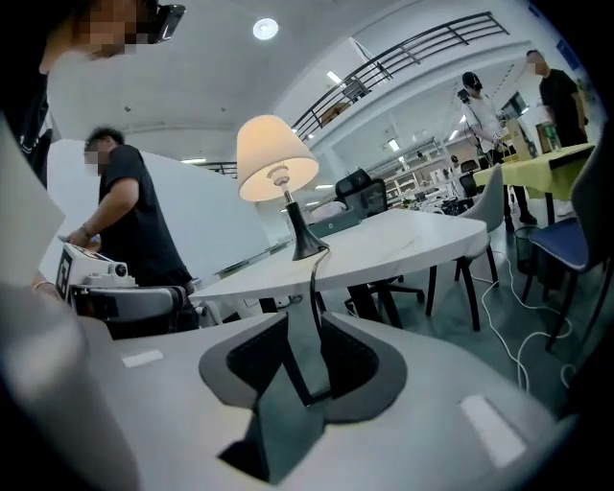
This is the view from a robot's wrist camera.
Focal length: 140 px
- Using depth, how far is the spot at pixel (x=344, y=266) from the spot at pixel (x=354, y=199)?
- 1.34 meters.
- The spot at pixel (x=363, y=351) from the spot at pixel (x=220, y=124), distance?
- 5.81 meters.
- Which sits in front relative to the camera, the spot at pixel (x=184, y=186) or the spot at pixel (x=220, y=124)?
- The spot at pixel (x=184, y=186).
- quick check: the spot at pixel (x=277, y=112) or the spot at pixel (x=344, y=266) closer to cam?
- The spot at pixel (x=344, y=266).
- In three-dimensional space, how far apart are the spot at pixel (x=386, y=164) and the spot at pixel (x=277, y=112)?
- 3.58 meters.
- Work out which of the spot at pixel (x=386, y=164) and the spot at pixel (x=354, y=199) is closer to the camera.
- The spot at pixel (x=354, y=199).
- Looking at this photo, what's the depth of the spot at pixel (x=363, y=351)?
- 0.06 meters.
